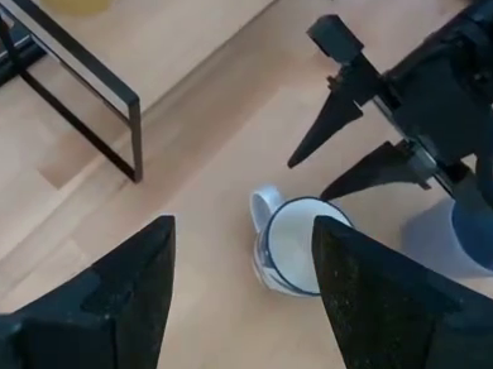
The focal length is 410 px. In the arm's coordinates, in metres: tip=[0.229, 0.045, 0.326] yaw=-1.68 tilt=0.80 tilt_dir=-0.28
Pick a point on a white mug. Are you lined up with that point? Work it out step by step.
White mug: at (283, 217)
Going straight down, the gripper lands at: (159, 317)
Offset right in the picture ~ 0.096 m
Offset up in the picture ~ 0.074 m
Picture right, in the arm's axes = (cos(yaw), sin(yaw)) = (cos(-1.68), sin(-1.68)) = (-0.109, -0.994)
Picture up, in the arm's axes = (-sin(yaw), cos(yaw)) = (0.994, -0.109)
Move = offset right * picture right + offset up * picture up = 0.096 * (-0.109, -0.994) + 0.074 * (0.994, -0.109) = (0.063, -0.103) m
New position = tip + move = (0.229, 0.045) + (0.063, -0.103) = (0.292, -0.058) m
Length of the move = sqrt(0.063**2 + (-0.103)**2) = 0.121 m
Lined up (within 0.02 m)? 0.121 >= 0.02, so no
